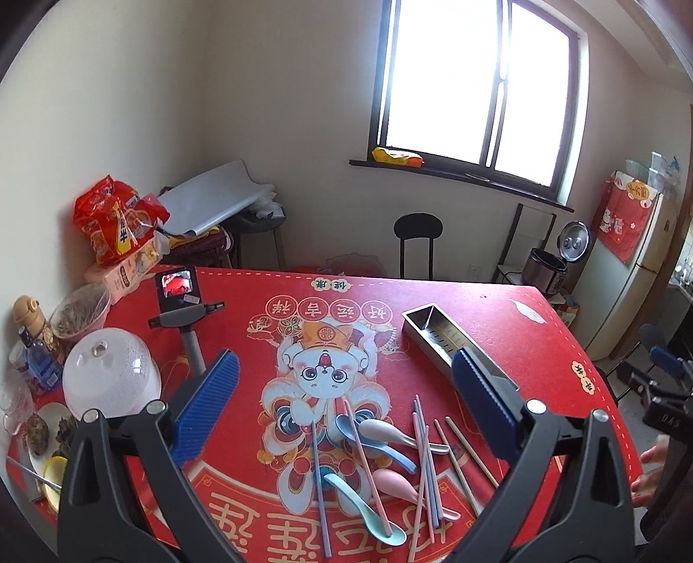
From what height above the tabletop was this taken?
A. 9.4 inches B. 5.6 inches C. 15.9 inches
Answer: C
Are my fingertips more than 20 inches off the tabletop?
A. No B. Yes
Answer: A
